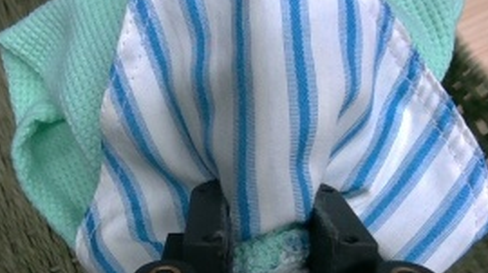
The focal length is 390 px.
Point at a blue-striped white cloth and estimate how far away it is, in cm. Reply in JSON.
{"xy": [277, 96], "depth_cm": 8.1}
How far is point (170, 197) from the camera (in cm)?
10.1
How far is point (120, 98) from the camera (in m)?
0.09
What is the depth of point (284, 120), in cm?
8.2
